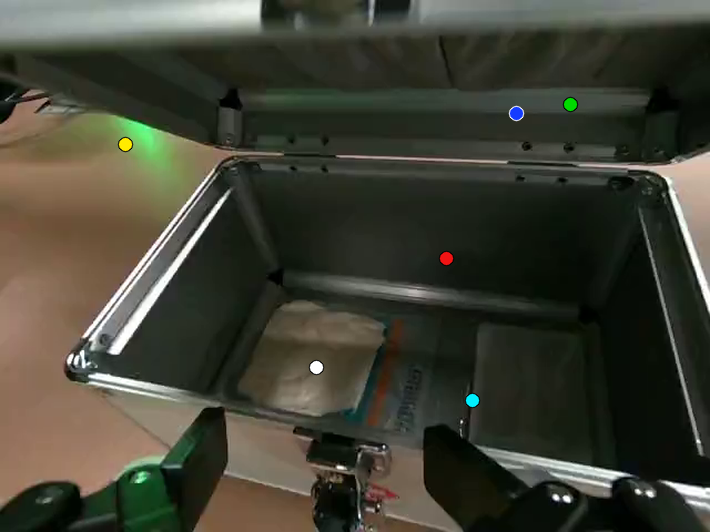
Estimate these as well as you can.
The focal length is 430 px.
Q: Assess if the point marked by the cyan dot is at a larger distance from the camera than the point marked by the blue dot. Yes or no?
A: Yes.
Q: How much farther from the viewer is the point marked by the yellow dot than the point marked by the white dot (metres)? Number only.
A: 0.282
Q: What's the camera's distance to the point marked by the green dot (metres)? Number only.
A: 0.213
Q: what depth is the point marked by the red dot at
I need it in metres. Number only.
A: 0.290
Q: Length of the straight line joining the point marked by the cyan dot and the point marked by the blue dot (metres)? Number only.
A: 0.169
